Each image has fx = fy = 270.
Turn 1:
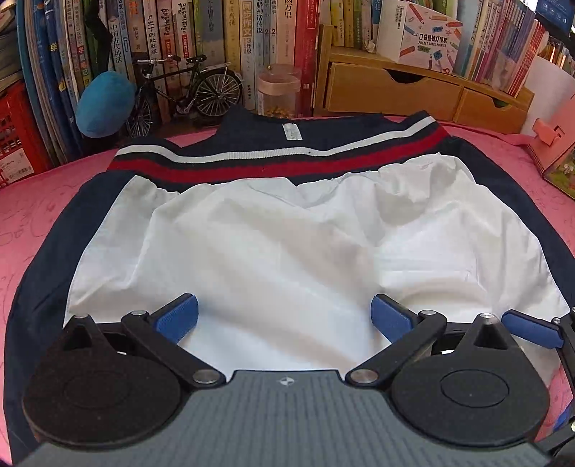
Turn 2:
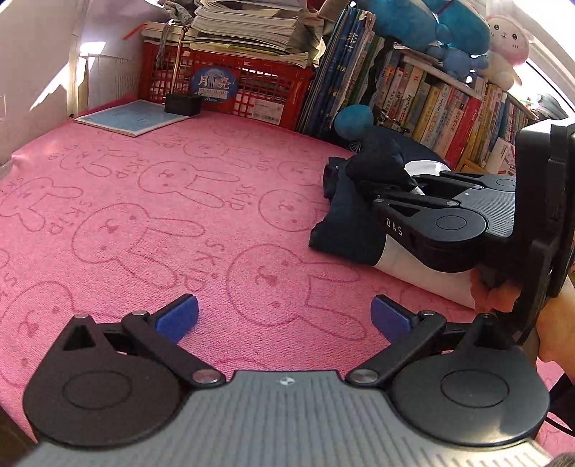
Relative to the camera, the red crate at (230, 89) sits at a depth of 469 mm.
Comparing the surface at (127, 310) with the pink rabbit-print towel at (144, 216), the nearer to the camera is the surface at (127, 310).
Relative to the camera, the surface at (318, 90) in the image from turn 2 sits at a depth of 455 mm.
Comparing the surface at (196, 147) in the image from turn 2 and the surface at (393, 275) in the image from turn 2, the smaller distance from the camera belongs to the surface at (393, 275) in the image from turn 2.
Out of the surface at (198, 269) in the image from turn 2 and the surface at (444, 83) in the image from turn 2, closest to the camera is the surface at (198, 269) in the image from turn 2.
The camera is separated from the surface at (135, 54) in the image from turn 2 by 407 mm.
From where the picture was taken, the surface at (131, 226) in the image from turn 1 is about 155 mm away.
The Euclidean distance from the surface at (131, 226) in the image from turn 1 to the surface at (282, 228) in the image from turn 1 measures 98 mm.
